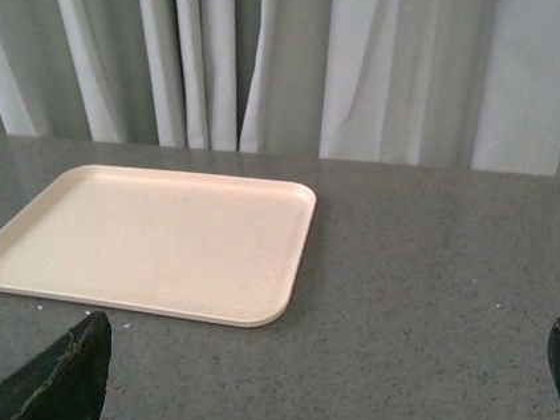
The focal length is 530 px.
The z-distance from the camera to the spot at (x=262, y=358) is 41.0 centimetres.
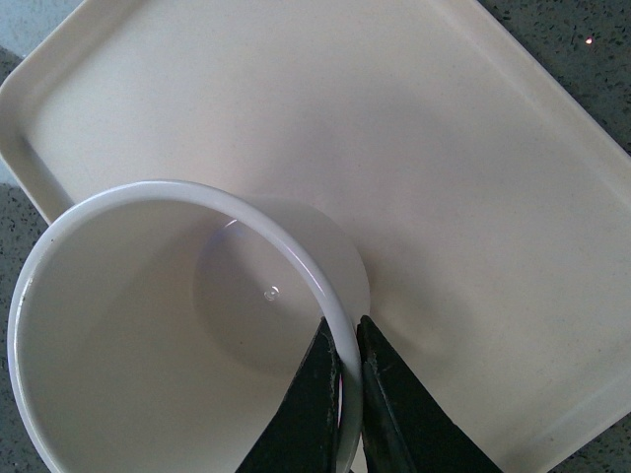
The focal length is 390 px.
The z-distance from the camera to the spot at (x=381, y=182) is 18.8 centimetres.
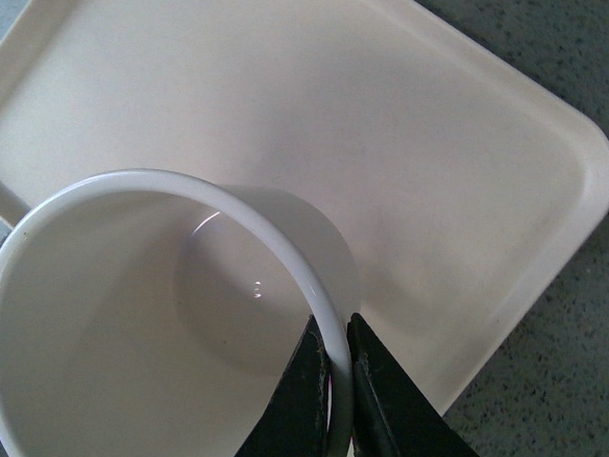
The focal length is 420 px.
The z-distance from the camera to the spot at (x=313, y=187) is 21.9 centimetres.
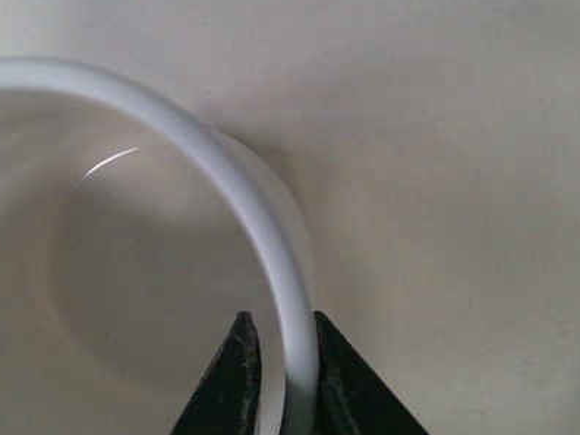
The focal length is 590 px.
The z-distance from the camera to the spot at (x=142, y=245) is 16.9 centimetres.
